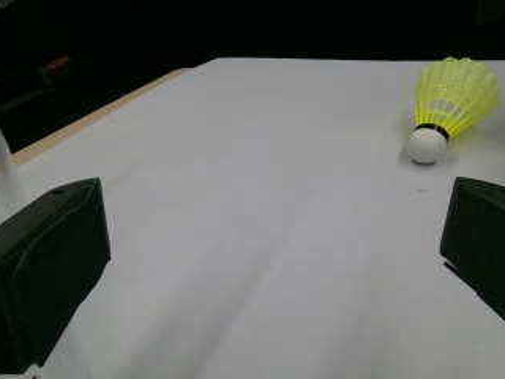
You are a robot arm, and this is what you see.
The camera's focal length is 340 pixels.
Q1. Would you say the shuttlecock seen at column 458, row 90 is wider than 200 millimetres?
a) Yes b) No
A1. b) No

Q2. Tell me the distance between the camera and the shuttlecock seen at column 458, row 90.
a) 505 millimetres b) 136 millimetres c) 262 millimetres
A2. c) 262 millimetres

